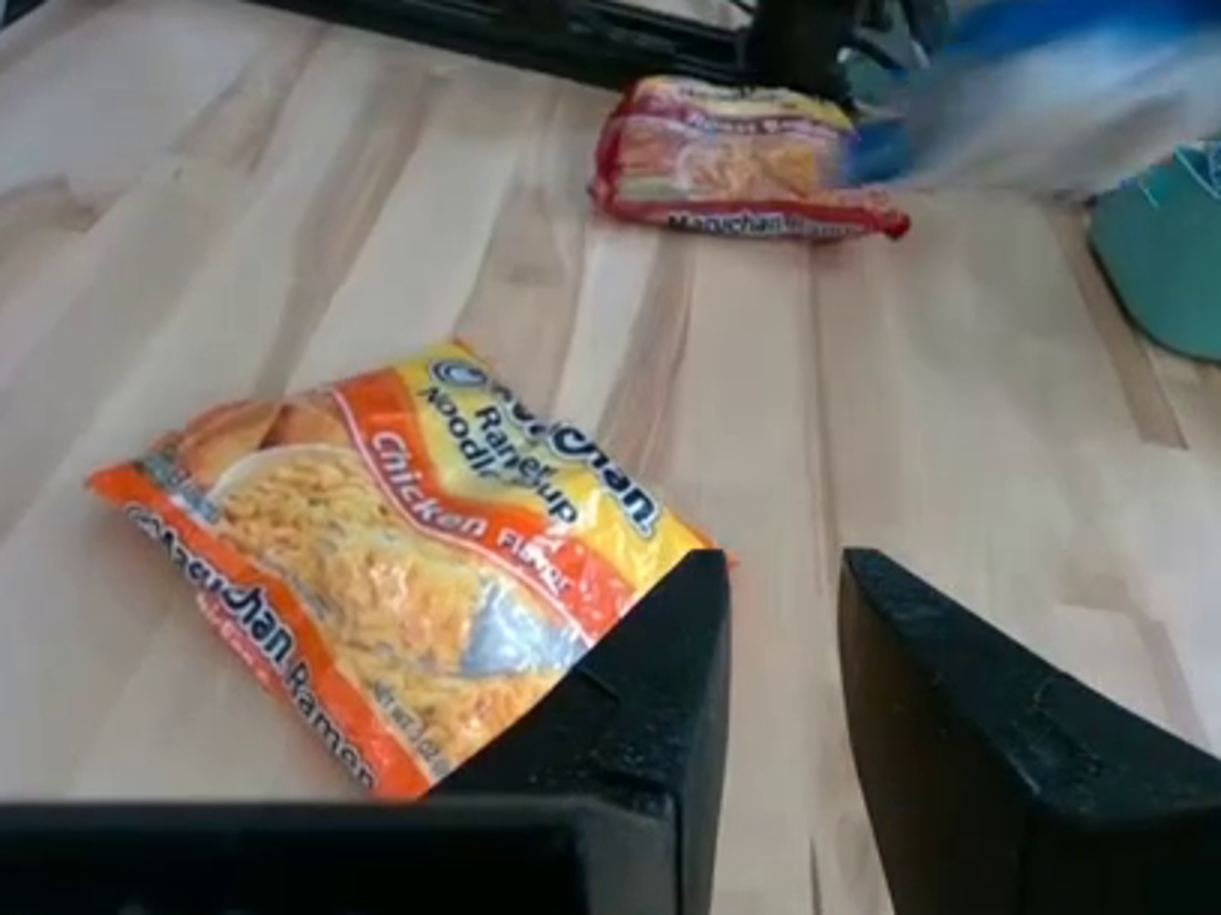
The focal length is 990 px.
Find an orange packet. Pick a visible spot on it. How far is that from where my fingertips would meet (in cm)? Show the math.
Where the fingertips would meet: pixel (803, 607), depth ~ 10.9 cm
Orange packet: pixel (403, 562), depth ~ 23.9 cm
Ahead = object depth - fingertip depth = 23.9 - 10.9 = 13.0 cm
Right of the fingertips ~ -8.5 cm
Down from the fingertips ~ 1.1 cm
Total distance = sqrt(ahead**2 + right**2 + down**2) = sqrt(13.0**2 + (-8.5)**2 + 1.1**2) = 15.6 cm
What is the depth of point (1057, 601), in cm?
33.2
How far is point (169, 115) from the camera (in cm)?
41.3
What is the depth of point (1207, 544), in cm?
37.2
